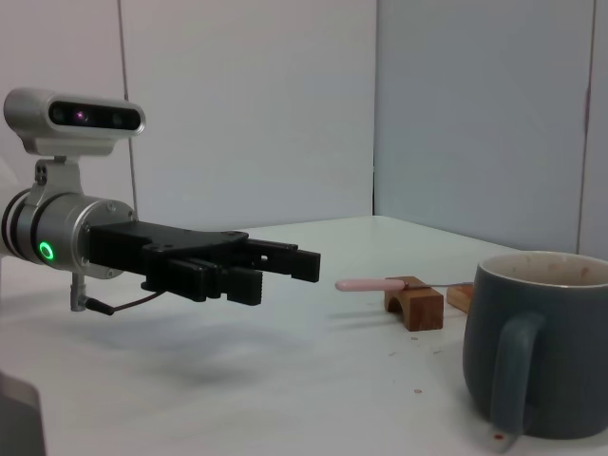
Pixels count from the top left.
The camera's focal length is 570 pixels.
Which has more distance from the camera: the spot at column 502, row 190 or the spot at column 577, row 127?
=> the spot at column 502, row 190
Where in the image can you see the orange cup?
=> can't see any orange cup
Find the cup and give the pixel.
=> column 539, row 346
Seen from the camera, which is farther off, the spot at column 530, row 158 or the spot at column 301, row 417?
=> the spot at column 530, row 158
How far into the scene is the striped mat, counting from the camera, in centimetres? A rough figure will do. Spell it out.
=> no striped mat in this image
